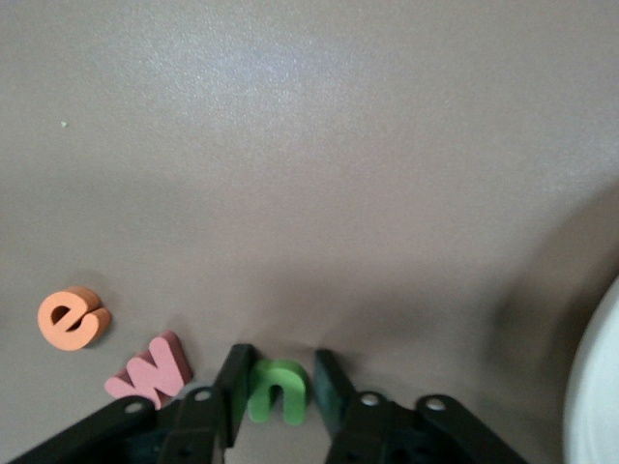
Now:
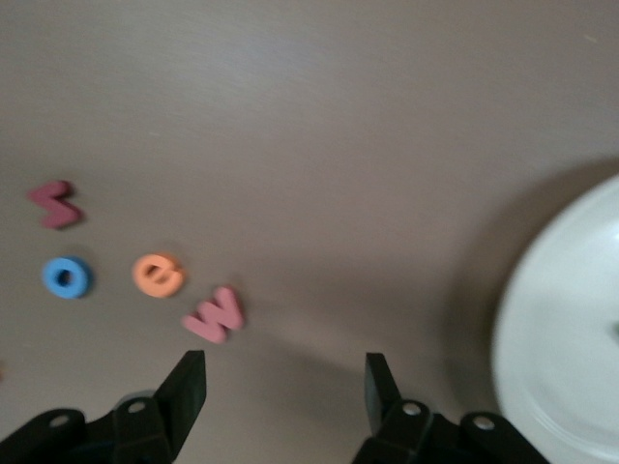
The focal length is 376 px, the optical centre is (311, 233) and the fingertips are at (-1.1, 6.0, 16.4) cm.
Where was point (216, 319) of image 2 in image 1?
[149, 381]
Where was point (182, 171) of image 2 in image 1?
[102, 174]
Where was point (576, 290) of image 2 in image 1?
out of view
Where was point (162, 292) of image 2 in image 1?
[74, 344]
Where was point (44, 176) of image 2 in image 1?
out of view
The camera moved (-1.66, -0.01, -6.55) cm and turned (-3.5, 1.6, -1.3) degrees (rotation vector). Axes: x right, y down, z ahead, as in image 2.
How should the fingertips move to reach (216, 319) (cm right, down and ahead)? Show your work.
In image 1: (149, 381)
Lens distortion: small
Corrected for the turn = (149, 381) rotated by (3.5, -1.6, 1.3) degrees = (137, 353)
Disparity in x = 137 - 216 = -79 px
Pixels from centre = 137 - 311 = -174 px
Depth = (focal length * move right - pixels from centre * move ahead) / disparity = (376 * (-1.66) - (-174) * (-6.55)) / (-79) = (-624.16 - 1139.7) / (-79) = -1763.86 / (-79) = 22.3 cm
Right of the camera = (x - centre x) * depth / focal length = (216 - 311) * 22.3 / 376 = -5.6 cm
Down from the camera = (y - centre y) * depth / focal length = (319 - 233) * 22.3 / 376 = 5.1 cm
Offset = (right, down, depth) - fingertips = (-5.6, 5.1, 22.3) - (-1.1, 6.0, 16.4) = (-4.5, -0.9, 5.9) cm
Between the fingers? no
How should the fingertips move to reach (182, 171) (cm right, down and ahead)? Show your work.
In image 1: (102, 174)
Lens distortion: small
Corrected for the turn = (102, 174) rotated by (3.5, -1.6, 1.3) degrees = (87, 144)
Disparity in x = 87 - 182 = -95 px
Pixels from centre = 87 - 311 = -224 px
Depth = (focal length * move right - pixels from centre * move ahead) / disparity = (376 * (-1.66) - (-224) * (-6.55)) / (-95) = (-624.16 - 1467.2) / (-95) = -2091.36 / (-95) = 22.0 cm
Right of the camera = (x - centre x) * depth / focal length = (182 - 311) * 22.0 / 376 = -7.5 cm
Down from the camera = (y - centre y) * depth / focal length = (171 - 233) * 22.0 / 376 = -3.6 cm
Offset = (right, down, depth) - fingertips = (-7.5, -3.6, 22.0) - (-1.1, 6.0, 16.4) = (-6.4, -9.6, 5.6) cm
Between the fingers? no
